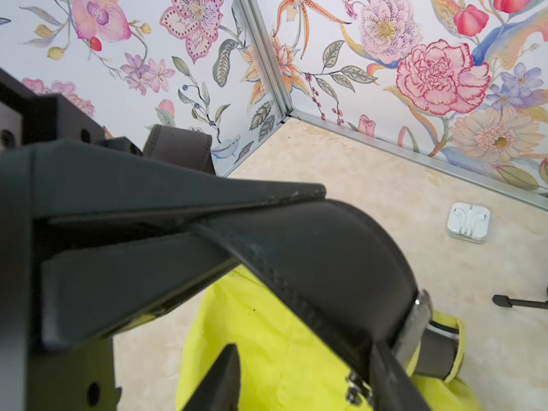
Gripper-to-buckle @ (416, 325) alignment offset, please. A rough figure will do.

right by 36 mm / up by 7 mm

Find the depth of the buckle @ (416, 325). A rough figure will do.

99 mm

